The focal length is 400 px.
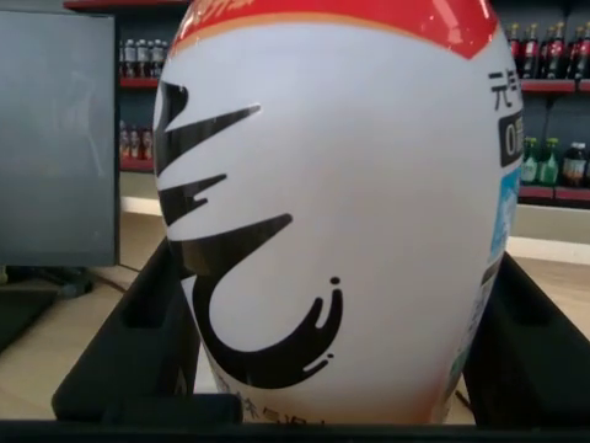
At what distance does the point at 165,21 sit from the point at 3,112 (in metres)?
1.441

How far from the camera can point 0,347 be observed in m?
0.430

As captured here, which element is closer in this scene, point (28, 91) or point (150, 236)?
point (28, 91)

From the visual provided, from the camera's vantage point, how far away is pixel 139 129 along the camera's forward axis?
5.746ft

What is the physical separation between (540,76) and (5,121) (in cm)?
157.3

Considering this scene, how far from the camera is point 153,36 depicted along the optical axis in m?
1.675

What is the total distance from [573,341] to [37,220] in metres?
0.480

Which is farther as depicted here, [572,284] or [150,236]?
[150,236]

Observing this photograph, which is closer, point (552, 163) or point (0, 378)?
point (0, 378)

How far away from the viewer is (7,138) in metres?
0.420

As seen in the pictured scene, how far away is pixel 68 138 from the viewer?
16.43 inches

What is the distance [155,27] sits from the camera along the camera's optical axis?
166.5cm

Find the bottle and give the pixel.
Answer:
[331, 211]

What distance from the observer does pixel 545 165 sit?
146.4 centimetres

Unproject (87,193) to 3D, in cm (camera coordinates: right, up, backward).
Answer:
(-21.8, 2.9, -42.0)

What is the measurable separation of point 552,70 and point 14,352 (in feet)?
5.462

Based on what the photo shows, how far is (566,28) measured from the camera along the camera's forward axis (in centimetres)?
134.4

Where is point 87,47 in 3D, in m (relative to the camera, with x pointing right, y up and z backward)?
(-0.211, 0.178, -0.405)
